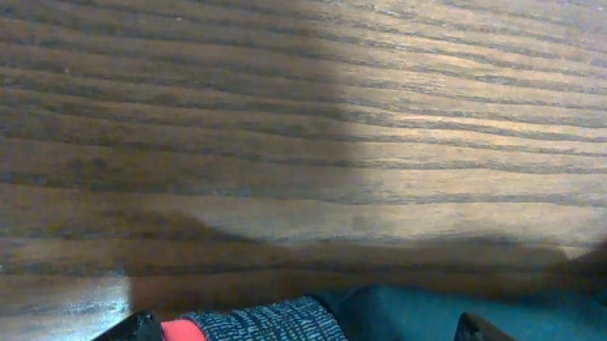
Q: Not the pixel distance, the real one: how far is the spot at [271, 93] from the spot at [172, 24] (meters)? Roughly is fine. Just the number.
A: 0.03
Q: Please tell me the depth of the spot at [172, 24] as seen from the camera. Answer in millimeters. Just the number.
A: 113
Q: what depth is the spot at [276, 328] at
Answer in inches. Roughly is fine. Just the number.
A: 4
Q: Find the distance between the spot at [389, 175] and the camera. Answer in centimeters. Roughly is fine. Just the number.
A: 14
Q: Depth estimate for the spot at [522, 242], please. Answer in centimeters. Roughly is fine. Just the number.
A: 17
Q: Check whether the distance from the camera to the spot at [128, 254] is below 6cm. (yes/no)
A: No
